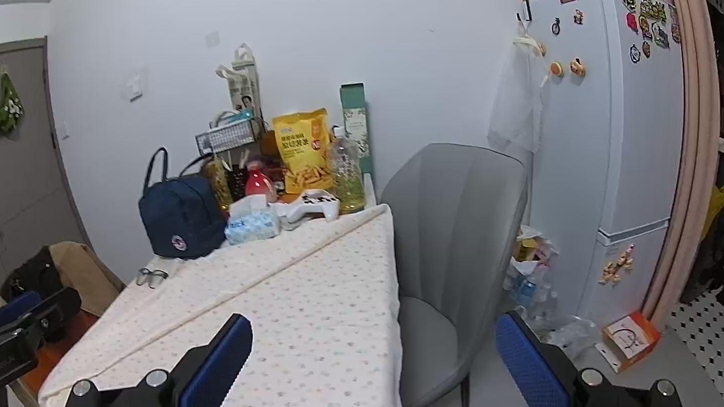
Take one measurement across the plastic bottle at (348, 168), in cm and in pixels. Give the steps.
Actual span ≈ 8.3 cm
Edge pixels: (330, 171), (359, 167)
Span in the image = √((359 − 330)² + (171 − 167)²) = 29 px
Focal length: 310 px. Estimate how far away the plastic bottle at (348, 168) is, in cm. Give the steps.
Depth = focal length × actual span ÷ span in the image = 310 × 8.3 ÷ 29 = 88.7 cm
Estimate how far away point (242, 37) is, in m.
1.007
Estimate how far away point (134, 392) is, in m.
0.054
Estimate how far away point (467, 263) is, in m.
0.735
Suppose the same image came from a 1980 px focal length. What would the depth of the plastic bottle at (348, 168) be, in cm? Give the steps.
Depth = focal length × actual span ÷ span in the image = 1980 × 8.3 ÷ 29 = 566.7 cm
